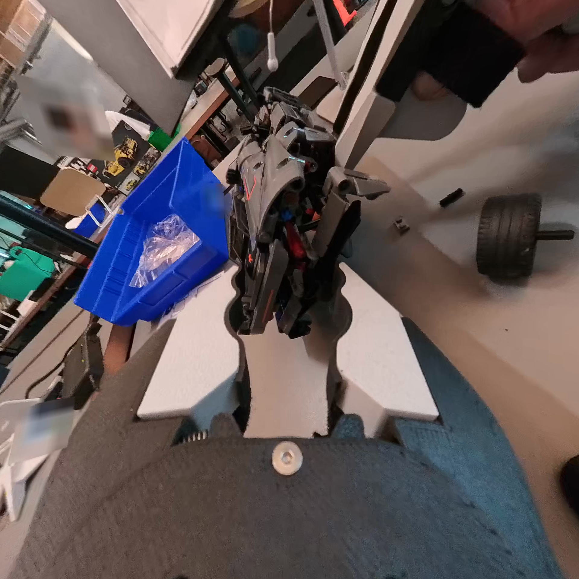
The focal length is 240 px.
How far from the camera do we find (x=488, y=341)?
0.136 metres

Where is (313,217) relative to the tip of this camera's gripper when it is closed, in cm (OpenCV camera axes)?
(1.4, -2.5, -1.3)

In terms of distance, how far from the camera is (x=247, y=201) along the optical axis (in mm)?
143

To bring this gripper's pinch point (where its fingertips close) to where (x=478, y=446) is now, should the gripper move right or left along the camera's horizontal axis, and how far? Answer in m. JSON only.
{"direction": "right", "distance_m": 0.042}

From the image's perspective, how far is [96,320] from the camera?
472 mm

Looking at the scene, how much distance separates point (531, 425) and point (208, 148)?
2.121 m

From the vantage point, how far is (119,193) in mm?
1820

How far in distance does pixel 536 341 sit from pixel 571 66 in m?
0.136

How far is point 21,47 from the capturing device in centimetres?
442.6

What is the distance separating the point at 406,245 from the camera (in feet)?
0.637

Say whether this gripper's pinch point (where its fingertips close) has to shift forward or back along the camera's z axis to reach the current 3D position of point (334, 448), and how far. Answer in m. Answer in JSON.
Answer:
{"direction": "back", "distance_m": 0.101}

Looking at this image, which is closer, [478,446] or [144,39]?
[478,446]

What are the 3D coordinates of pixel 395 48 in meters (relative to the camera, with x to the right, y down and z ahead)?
(0.045, -0.102, 0.103)

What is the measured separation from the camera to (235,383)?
0.069m

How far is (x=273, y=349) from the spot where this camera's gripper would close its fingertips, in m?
0.103

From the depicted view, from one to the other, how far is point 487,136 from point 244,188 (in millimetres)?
203

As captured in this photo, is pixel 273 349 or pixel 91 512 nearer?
pixel 91 512

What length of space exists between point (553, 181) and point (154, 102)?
383mm

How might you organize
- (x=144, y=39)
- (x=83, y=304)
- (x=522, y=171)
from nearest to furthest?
(x=522, y=171) < (x=144, y=39) < (x=83, y=304)

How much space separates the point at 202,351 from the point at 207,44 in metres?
0.324

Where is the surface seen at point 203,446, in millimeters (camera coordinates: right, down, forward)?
(-18, 33, 51)

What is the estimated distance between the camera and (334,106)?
0.369 metres

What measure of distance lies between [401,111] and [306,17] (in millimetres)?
1328

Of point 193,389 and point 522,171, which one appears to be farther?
point 522,171

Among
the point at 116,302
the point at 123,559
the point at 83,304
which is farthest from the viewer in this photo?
the point at 116,302

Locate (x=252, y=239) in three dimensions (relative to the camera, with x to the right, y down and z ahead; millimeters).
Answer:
(-20, -27, 129)

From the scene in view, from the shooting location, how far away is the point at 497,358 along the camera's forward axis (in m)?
0.131
